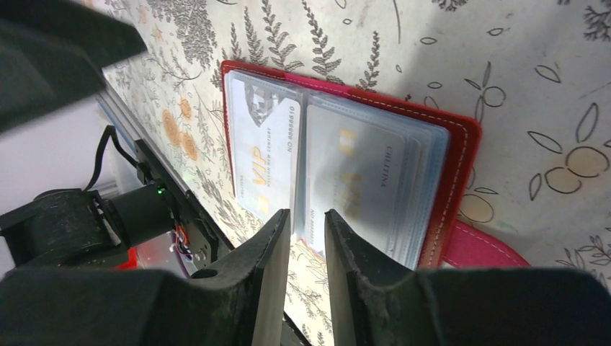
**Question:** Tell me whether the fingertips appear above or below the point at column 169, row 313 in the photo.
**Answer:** above

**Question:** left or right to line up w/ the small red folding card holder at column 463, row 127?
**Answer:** right

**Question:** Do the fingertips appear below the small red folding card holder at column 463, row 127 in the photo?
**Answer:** yes

